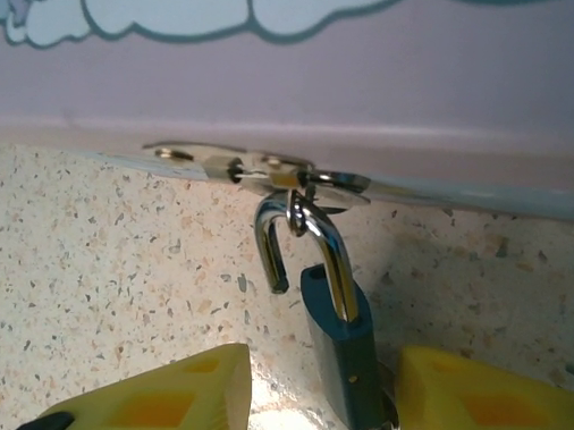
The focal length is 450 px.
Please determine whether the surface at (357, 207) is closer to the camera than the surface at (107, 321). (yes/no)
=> yes
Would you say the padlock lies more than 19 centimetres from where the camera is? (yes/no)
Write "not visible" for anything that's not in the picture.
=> no
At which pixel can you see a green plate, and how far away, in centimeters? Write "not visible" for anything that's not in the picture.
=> not visible
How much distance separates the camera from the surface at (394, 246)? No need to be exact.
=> approx. 11 centimetres
